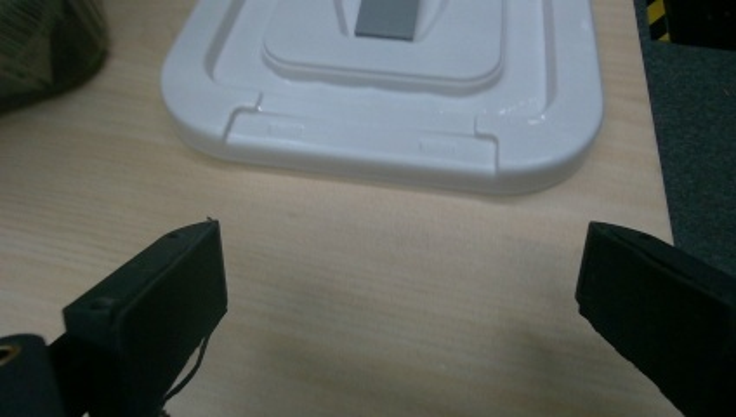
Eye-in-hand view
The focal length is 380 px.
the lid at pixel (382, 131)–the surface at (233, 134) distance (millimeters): 52
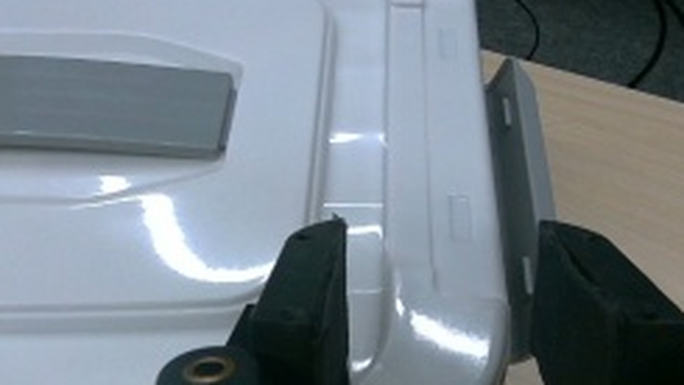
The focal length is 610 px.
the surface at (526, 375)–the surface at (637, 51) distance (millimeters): 1193
